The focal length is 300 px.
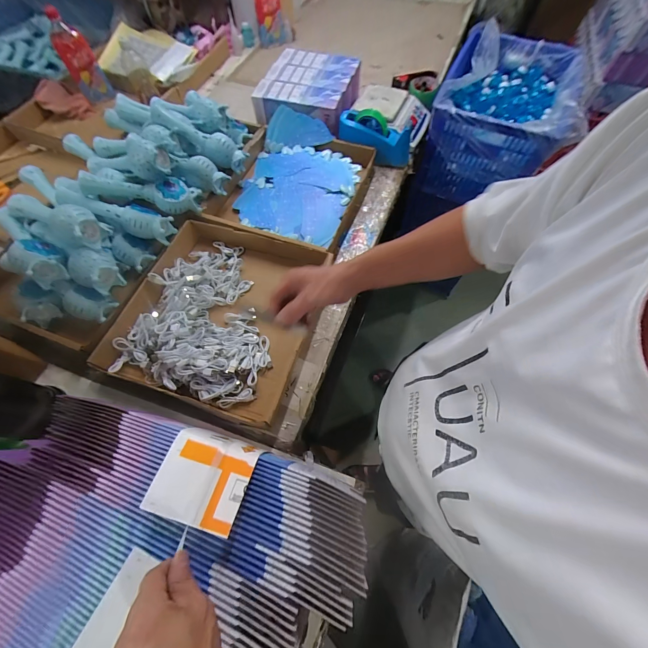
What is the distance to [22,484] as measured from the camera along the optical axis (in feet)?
1.152

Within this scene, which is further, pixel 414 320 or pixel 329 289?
pixel 414 320

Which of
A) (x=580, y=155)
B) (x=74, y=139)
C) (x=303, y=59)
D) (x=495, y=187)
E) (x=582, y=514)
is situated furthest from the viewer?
(x=303, y=59)

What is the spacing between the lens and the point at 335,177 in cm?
80.0

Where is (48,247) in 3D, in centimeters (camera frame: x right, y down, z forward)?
(-55.3, -15.4, 59.9)

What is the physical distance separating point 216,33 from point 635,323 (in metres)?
1.592

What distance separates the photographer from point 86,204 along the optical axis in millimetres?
658

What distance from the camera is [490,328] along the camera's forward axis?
23.9cm

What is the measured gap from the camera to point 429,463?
28.2cm

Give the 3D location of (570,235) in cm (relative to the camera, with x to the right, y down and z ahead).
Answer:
(17.4, -6.2, 21.1)

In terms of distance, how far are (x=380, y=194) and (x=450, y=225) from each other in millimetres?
473

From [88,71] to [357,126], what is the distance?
0.938 meters

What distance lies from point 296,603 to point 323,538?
0.060 metres

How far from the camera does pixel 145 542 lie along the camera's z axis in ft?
1.052

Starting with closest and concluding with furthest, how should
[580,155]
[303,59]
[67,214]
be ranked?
[580,155]
[67,214]
[303,59]

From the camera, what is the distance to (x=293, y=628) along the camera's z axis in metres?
0.289

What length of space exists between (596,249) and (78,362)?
80.5 centimetres

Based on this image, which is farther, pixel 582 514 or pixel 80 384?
pixel 80 384

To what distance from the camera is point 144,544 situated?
1.049ft

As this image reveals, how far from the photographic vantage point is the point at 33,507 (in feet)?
1.119

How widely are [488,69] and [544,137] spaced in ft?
1.335

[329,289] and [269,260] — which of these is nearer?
[329,289]

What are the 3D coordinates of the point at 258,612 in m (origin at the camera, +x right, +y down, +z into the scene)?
(-0.065, 0.285, 0.295)
